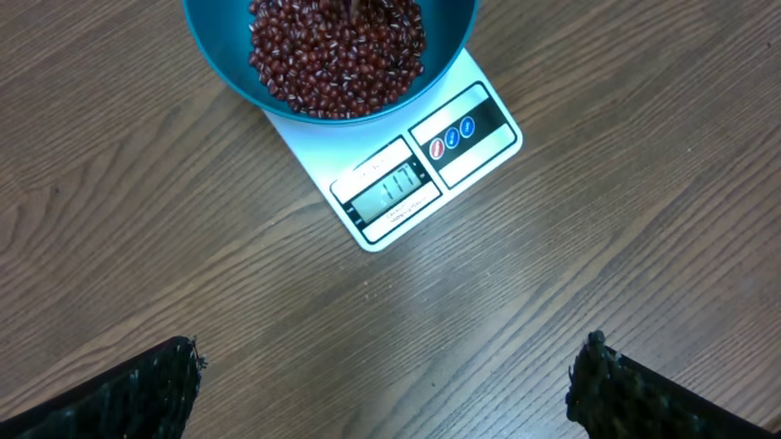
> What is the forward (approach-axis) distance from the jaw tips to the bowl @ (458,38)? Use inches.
7.6
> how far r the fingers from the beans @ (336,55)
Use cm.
22.8
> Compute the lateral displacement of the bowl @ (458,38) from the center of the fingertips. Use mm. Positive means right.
40
